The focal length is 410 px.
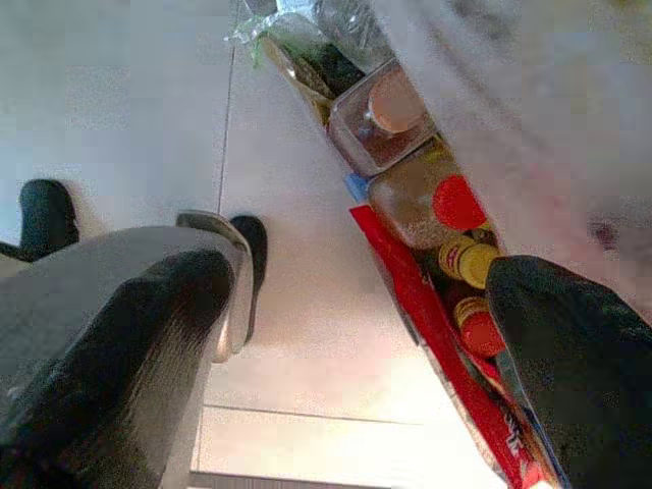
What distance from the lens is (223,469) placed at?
63.9 cm

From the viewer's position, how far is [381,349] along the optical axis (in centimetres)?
65.1

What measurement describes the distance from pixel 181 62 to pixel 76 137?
0.189m

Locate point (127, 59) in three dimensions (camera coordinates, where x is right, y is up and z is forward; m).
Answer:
(-0.284, 0.258, 0.587)

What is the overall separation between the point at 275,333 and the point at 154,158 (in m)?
0.319

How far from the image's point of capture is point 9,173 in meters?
0.606

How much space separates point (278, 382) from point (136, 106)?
467 millimetres

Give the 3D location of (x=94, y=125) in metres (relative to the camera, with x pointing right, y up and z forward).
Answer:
(-0.338, 0.167, 0.599)

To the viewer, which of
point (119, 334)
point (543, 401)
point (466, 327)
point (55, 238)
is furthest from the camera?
point (55, 238)

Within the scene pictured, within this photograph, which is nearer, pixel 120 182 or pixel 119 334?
pixel 119 334

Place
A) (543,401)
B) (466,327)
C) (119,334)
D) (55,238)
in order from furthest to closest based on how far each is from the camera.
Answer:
(55,238) → (466,327) → (543,401) → (119,334)

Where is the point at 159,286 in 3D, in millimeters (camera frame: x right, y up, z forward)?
(-30, -8, 73)

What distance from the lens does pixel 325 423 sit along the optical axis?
0.653m

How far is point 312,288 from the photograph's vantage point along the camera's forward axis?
2.070 ft

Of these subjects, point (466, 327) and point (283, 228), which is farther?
point (283, 228)

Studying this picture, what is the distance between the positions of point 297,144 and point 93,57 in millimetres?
315

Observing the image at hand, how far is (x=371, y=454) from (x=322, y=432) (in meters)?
0.087

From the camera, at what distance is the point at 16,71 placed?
0.588 metres

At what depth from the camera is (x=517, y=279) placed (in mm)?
90

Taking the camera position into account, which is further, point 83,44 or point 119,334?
point 83,44

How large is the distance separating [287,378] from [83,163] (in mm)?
447

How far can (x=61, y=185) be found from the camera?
0.602 meters

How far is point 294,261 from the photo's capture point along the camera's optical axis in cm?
62.5
